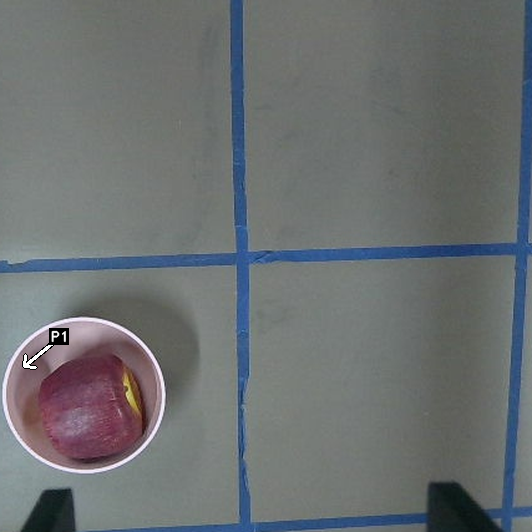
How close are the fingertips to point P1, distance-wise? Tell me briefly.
My estimate: 312 millimeters.
